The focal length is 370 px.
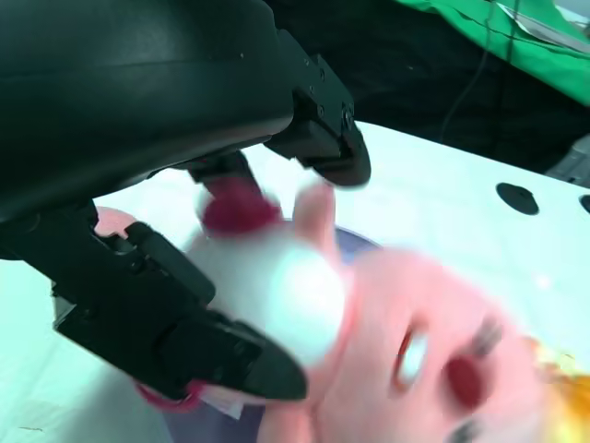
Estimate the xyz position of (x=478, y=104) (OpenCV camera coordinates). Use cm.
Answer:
(35.0, -22.9, 70.9)

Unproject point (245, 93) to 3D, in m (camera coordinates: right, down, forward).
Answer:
(-0.011, -0.026, 0.075)

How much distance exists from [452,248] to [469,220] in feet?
0.20

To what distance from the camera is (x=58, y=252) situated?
71 mm

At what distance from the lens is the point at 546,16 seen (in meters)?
0.90

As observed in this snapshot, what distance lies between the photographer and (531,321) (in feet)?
1.04

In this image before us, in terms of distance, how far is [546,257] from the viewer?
390 millimetres

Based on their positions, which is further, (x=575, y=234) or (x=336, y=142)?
(x=575, y=234)

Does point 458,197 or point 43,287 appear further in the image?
point 458,197

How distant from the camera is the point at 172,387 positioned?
8.9 centimetres

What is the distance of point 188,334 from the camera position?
0.293ft

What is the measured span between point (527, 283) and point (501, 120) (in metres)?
0.49

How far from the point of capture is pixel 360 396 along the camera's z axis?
4.87 inches

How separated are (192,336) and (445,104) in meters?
0.75

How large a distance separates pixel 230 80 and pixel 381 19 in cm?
68.5

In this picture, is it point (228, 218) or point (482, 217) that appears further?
point (482, 217)

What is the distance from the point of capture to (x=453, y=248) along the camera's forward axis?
1.170 ft
